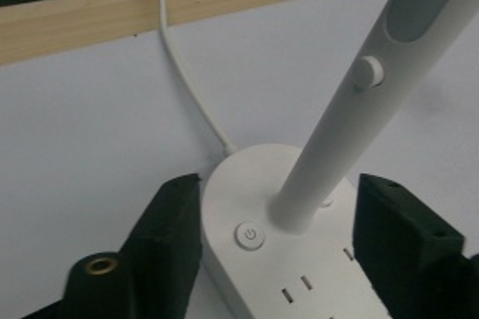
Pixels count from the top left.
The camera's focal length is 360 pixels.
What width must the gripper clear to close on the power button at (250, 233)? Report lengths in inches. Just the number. 0.6
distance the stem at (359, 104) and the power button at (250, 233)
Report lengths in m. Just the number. 0.097
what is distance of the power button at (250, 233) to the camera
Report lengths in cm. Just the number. 19.2
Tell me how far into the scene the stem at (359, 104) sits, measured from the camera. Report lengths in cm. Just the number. 12.0
